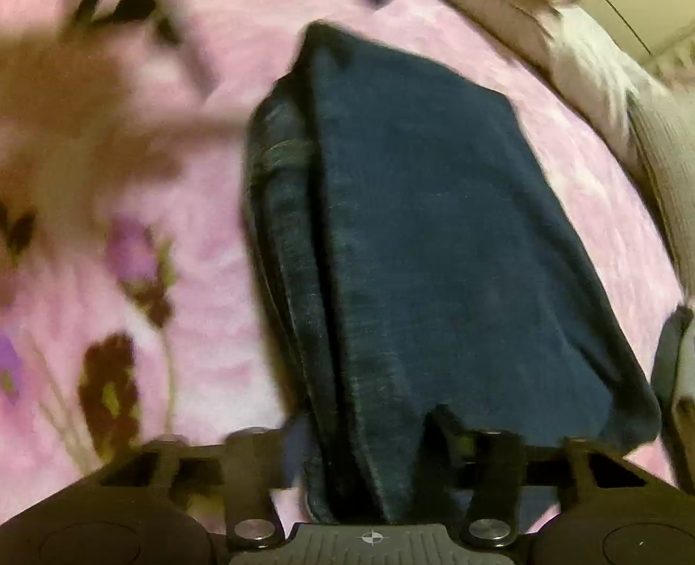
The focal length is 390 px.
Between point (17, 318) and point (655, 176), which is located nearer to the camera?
point (17, 318)

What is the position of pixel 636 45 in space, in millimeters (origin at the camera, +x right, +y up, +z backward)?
(1407, 1230, -1314)

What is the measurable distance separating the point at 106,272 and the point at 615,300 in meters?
0.47

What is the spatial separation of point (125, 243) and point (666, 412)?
20.72 inches

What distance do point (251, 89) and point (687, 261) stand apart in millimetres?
813

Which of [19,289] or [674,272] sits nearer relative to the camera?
[19,289]

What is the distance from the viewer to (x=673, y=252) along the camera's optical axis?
0.60 metres

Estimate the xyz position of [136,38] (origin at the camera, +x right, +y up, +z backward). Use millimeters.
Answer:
(-152, 178, -217)

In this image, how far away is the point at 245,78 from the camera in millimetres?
246

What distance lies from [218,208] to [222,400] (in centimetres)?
9.6

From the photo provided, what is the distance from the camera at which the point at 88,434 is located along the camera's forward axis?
127mm

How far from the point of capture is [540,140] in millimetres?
442

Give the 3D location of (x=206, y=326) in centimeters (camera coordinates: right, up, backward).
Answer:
(-6.4, -1.9, -17.1)

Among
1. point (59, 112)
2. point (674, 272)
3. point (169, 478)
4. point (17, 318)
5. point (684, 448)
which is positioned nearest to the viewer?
point (169, 478)

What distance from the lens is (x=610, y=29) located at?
4.398 ft

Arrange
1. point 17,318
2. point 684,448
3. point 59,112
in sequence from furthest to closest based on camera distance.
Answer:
1. point 684,448
2. point 59,112
3. point 17,318

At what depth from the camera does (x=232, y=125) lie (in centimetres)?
22.3

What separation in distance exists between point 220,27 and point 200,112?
0.369ft

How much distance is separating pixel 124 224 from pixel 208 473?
138 mm

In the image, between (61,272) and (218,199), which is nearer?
(61,272)

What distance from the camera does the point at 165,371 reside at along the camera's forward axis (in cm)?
15.4

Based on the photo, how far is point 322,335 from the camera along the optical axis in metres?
0.14

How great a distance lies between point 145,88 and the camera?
20.4cm
